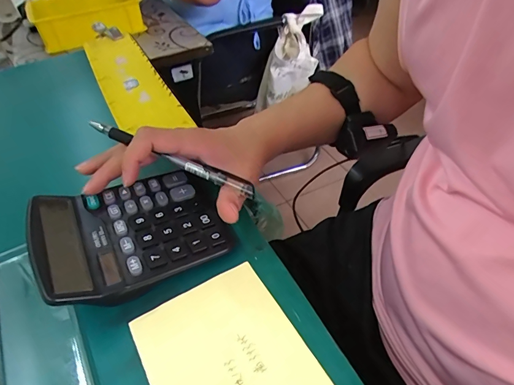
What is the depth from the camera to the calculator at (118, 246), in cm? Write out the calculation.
Edges: (30, 262), (229, 226)
Real size across the view ≈ 16.8 cm
Size in pixels = sqrt((229 - 30)^2 + (262 - 226)^2) = 202 px
Focal length ≈ 370 px
Distance = focal length * real size / size in pixels = 370 * 16.8 / 202 = 30.8 cm
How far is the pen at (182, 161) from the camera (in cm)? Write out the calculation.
Edges: (89, 120), (254, 193)
Real size across the view ≈ 15.6 cm
Size in pixels = sqrt((254 - 89)^2 + (193 - 120)^2) = 180 px
Distance = focal length * real size / size in pixels = 370 * 15.6 / 180 = 32.1 cm
